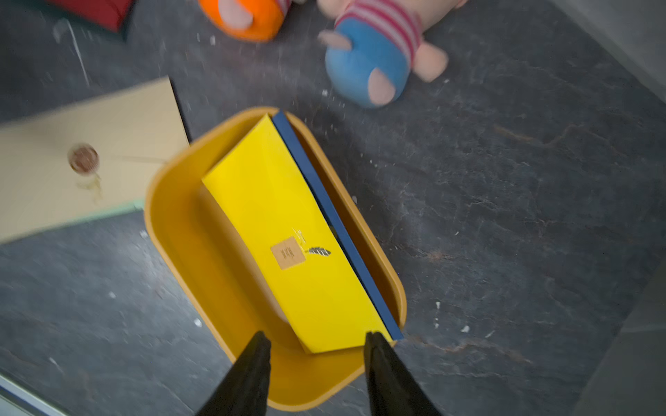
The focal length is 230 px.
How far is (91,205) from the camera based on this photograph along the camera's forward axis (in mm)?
250

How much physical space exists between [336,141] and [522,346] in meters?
0.337

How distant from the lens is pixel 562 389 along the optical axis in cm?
30.3

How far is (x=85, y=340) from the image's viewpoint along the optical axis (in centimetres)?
25.3

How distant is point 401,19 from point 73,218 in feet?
1.229

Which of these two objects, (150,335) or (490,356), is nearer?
(150,335)

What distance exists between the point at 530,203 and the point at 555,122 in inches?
3.96

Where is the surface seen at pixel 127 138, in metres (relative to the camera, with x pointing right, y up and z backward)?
(-0.209, 0.070, -0.252)

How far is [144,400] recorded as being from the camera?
0.260 meters

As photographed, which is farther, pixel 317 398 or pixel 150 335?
pixel 150 335

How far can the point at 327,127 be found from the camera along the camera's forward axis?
26.9cm

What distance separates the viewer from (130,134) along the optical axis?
0.826 ft

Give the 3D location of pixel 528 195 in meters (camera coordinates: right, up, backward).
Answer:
(0.262, 0.016, -0.294)

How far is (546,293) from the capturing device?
0.979 feet

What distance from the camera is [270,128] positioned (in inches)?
7.68

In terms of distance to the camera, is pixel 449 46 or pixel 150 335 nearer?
pixel 150 335

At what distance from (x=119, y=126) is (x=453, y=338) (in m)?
0.448

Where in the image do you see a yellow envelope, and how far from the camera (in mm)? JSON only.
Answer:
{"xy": [288, 230], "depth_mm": 220}
